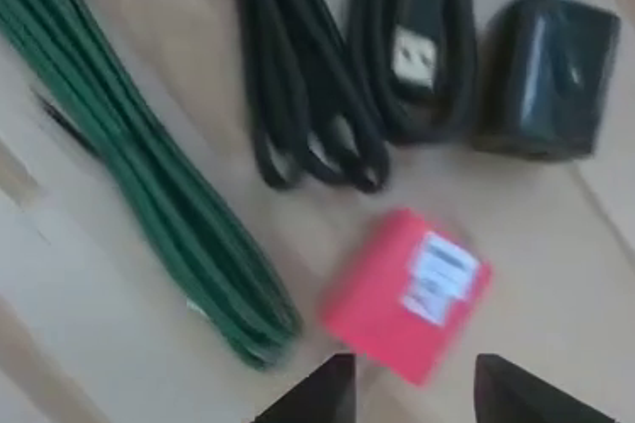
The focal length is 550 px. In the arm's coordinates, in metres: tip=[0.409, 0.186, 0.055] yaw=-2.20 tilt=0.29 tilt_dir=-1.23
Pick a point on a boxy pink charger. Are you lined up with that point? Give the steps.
Boxy pink charger: pixel (406, 293)
Spot straight below the gripper: (388, 335)
Offset right in the image ≈ 0.005 m
Offset up in the image ≈ 0.011 m
Image right, in the arm's axes = (cos(yaw), sin(yaw)) = (cos(-2.20), sin(-2.20)) = (-0.589, -0.808)
Image up, in the arm's axes = (-sin(yaw), cos(yaw)) = (0.808, -0.589)
Move = offset right * image right + offset up * image up = 0.005 * (-0.589, -0.808) + 0.011 * (0.808, -0.589) = (0.006, -0.011) m
New position = tip + move = (0.409, 0.186) + (0.006, -0.011) = (0.415, 0.175) m
Distance to move = sqrt(0.006^2 + (-0.011)^2) = 0.013 m
Lined up (within 0.02 m)? 0.013 < 0.02, so yes
